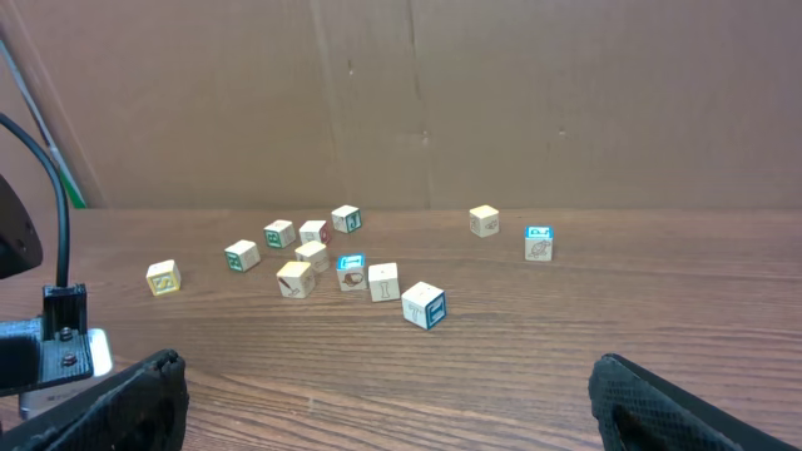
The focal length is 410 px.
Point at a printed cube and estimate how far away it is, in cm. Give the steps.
Location: (424, 296)
Edges: (402, 296), (445, 314)
Size in pixels = √((445 - 402)² + (314 - 296)²) = 47 px
True size ≈ 4.5 cm
Depth = focal length · true size / size in pixels = 410 · 4.5 / 47 = 39.3 cm
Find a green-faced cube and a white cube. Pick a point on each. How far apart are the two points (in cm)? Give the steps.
Green-faced cube: pixel (243, 257), depth ≈ 53.6 cm
White cube: pixel (382, 273), depth ≈ 43.7 cm
Offset across the image ≈ 18.7 cm
Depth offset = 53.6 - 43.7 = 9.9 cm
Distance = √(offset across the image² + depth offset²) = √(18.7² + 9.9²) = 21.2 cm
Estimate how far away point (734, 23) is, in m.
0.45
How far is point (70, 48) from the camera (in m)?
0.75
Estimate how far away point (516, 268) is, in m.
0.47
